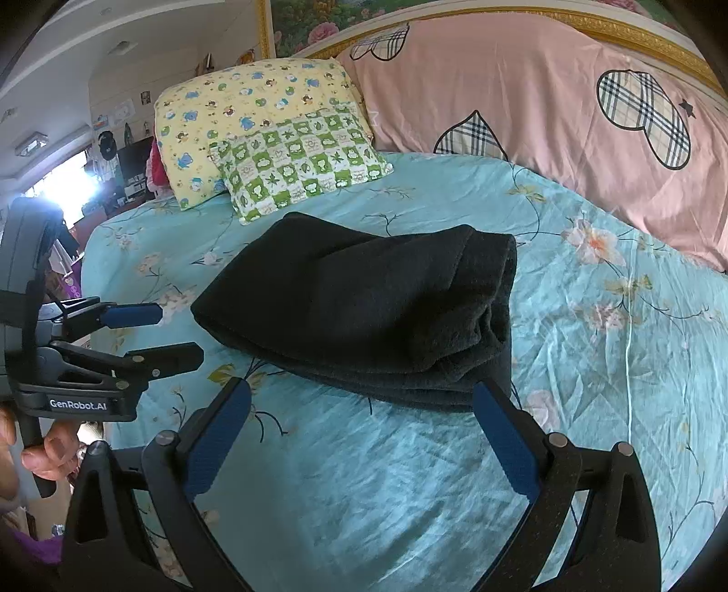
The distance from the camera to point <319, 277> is 20 cm.
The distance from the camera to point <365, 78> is 52 cm.
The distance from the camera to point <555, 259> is 28 cm.
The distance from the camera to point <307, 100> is 53 cm.
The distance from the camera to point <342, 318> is 17 cm.
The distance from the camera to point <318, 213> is 45 cm.
